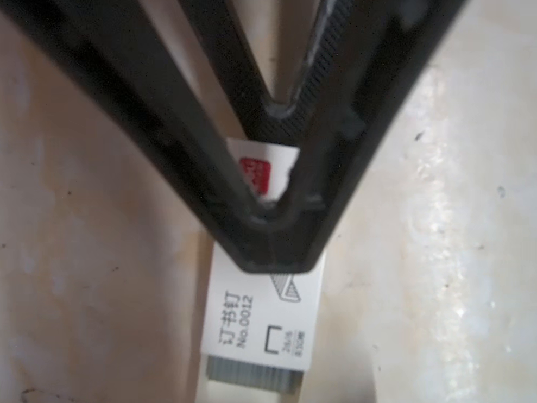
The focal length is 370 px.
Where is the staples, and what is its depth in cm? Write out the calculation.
Pixel: (253, 371)
Endpoints: (206, 367), (301, 384)
Apparent span = sqrt((301 - 206)^2 + (384 - 367)^2) = 97 px
Actual span: about 2.7 cm
Depth = focal length * actual span / apparent span = 370 * 2.7 / 97 = 10.3 cm
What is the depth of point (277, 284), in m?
0.10
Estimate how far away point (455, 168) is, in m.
0.11
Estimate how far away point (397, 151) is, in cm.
11.1
